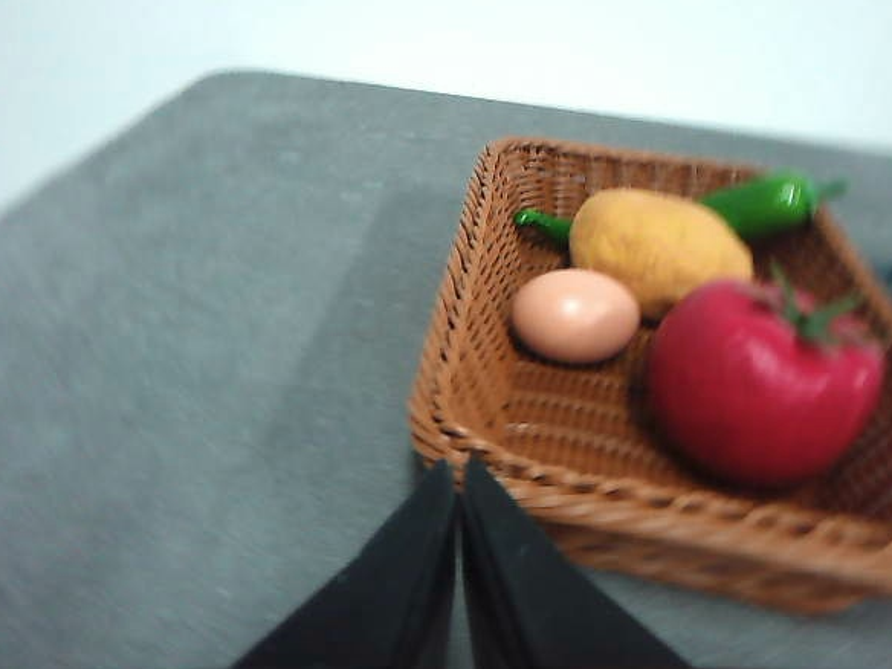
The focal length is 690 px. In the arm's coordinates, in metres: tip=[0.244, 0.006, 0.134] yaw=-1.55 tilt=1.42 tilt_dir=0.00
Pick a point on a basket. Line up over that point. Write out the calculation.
Basket: pixel (478, 403)
Spot straight below the gripper: below the picture
Error right in the picture: about 0.016 m
Error up in the picture: about 0.123 m
Picture right, in the arm's axes = (cos(yaw), sin(yaw)) = (cos(-1.55), sin(-1.55)) = (0.021, -1.000)
Picture up, in the arm's axes = (-sin(yaw), cos(yaw)) = (1.000, 0.021)
Move = error right * picture right + error up * picture up = 0.016 * (0.021, -1.000) + 0.123 * (1.000, 0.021) = (0.123, -0.013) m
Target = tip + move = (0.244, 0.006) + (0.123, -0.013) = (0.367, -0.007) m
Length of the move = sqrt(0.123^2 + (-0.013)^2) = 0.124 m
Lined up already (within 0.02 m)? 0.124 >= 0.02, so no
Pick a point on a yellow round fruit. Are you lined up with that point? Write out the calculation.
Yellow round fruit: pixel (662, 246)
Spot straight below the gripper: below the picture
Error right in the picture: about 0.102 m
Error up in the picture: about 0.212 m
Picture right, in the arm's axes = (cos(yaw), sin(yaw)) = (cos(-1.55), sin(-1.55)) = (0.021, -1.000)
Picture up, in the arm's axes = (-sin(yaw), cos(yaw)) = (1.000, 0.021)
Move = error right * picture right + error up * picture up = 0.102 * (0.021, -1.000) + 0.212 * (1.000, 0.021) = (0.214, -0.098) m
Target = tip + move = (0.244, 0.006) + (0.214, -0.098) = (0.458, -0.092) m
Length of the move = sqrt(0.214^2 + (-0.098)^2) = 0.235 m
Lined up (within 0.02 m)? 0.235 >= 0.02, so no
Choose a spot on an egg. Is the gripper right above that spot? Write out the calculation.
Egg: pixel (576, 316)
Spot straight below the gripper: below the picture
Error right in the picture: about 0.059 m
Error up in the picture: about 0.171 m
Picture right, in the arm's axes = (cos(yaw), sin(yaw)) = (cos(-1.55), sin(-1.55)) = (0.021, -1.000)
Picture up, in the arm's axes = (-sin(yaw), cos(yaw)) = (1.000, 0.021)
Move = error right * picture right + error up * picture up = 0.059 * (0.021, -1.000) + 0.171 * (1.000, 0.021) = (0.172, -0.055) m
Target = tip + move = (0.244, 0.006) + (0.172, -0.055) = (0.416, -0.049) m
Length of the move = sqrt(0.172^2 + (-0.055)^2) = 0.181 m
Lined up (within 0.02 m)? 0.181 >= 0.02, so no
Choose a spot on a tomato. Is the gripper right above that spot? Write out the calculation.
Tomato: pixel (761, 381)
Spot straight below the gripper: below the picture
Error right in the picture: about 0.108 m
Error up in the picture: about 0.103 m
Picture right, in the arm's axes = (cos(yaw), sin(yaw)) = (cos(-1.55), sin(-1.55)) = (0.021, -1.000)
Picture up, in the arm's axes = (-sin(yaw), cos(yaw)) = (1.000, 0.021)
Move = error right * picture right + error up * picture up = 0.108 * (0.021, -1.000) + 0.103 * (1.000, 0.021) = (0.105, -0.106) m
Target = tip + move = (0.244, 0.006) + (0.105, -0.106) = (0.349, -0.100) m
Length of the move = sqrt(0.105^2 + (-0.106)^2) = 0.149 m
Lined up (within 0.02 m)? 0.149 >= 0.02, so no
